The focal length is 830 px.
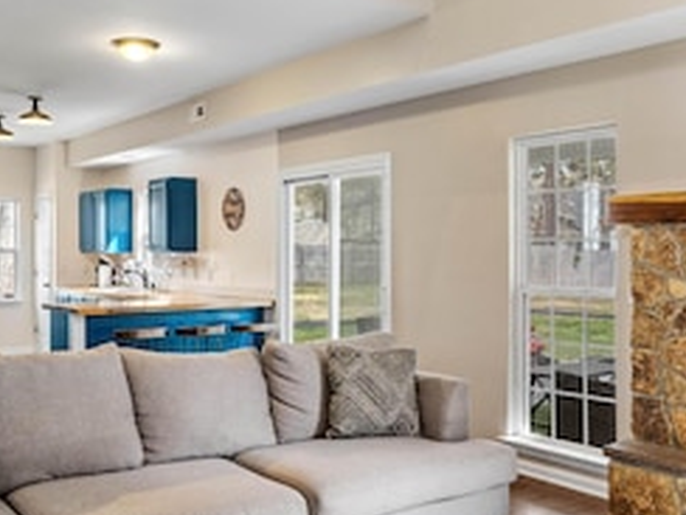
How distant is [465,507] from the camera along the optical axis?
144 inches

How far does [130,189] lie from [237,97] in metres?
3.23

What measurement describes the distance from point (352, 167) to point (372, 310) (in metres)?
1.11

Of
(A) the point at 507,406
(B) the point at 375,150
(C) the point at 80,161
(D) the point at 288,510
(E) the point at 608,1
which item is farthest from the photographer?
(C) the point at 80,161

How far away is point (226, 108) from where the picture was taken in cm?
675

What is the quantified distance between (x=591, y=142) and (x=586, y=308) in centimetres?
95

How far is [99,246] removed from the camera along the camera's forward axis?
9298mm

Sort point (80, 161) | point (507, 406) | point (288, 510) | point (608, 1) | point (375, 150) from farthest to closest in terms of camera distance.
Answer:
1. point (80, 161)
2. point (375, 150)
3. point (507, 406)
4. point (608, 1)
5. point (288, 510)

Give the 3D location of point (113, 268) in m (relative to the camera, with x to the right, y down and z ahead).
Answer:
(-2.62, 0.12, 9.72)

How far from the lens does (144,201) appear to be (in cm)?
909

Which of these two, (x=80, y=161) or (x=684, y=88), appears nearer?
(x=684, y=88)

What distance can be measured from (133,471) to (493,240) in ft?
9.02

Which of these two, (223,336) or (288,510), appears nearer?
(288,510)

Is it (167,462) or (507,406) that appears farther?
(507,406)

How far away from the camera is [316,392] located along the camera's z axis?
3936 millimetres

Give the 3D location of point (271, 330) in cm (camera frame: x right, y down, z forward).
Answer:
(-60, 62, 721)

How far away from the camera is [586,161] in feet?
15.4

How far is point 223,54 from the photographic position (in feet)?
18.7

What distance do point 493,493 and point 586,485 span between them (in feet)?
3.65

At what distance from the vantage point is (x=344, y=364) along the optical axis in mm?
3982

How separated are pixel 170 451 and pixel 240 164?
4500 mm

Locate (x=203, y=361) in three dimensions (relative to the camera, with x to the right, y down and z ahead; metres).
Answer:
(-0.61, 0.46, 3.73)

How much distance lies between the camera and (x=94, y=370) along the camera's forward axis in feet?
11.2
